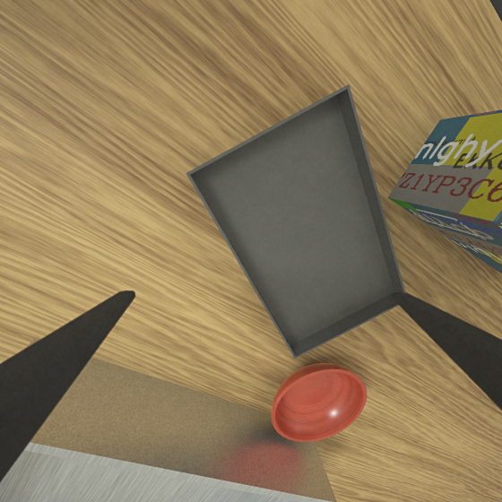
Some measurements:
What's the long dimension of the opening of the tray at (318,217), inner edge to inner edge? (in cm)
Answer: 15.0
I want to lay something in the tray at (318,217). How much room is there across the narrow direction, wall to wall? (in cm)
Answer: 9.4
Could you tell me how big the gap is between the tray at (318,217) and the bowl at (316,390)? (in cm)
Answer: 1.2
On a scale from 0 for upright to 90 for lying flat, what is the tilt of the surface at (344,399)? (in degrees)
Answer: 43
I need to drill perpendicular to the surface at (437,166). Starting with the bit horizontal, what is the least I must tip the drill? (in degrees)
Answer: 0
